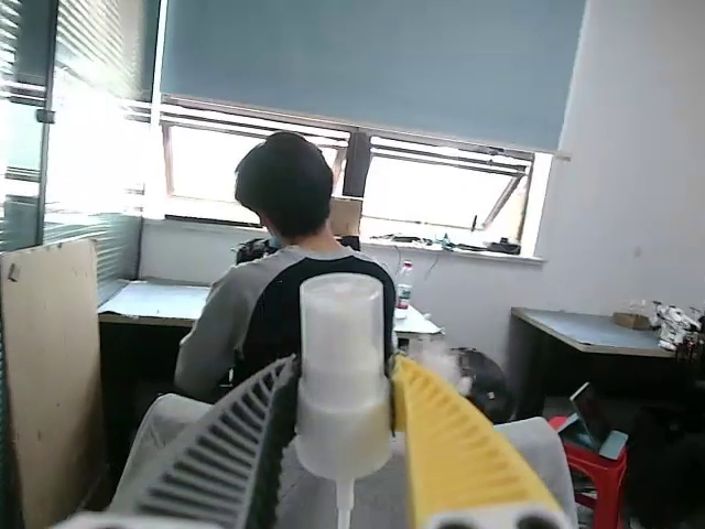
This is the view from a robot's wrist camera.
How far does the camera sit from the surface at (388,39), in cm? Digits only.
236.3

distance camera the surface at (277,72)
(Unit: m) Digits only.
2.331

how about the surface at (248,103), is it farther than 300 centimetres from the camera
no

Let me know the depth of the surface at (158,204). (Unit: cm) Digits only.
241.9

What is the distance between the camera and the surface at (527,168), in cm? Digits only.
268.6

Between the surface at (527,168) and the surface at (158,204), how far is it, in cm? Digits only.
191.4

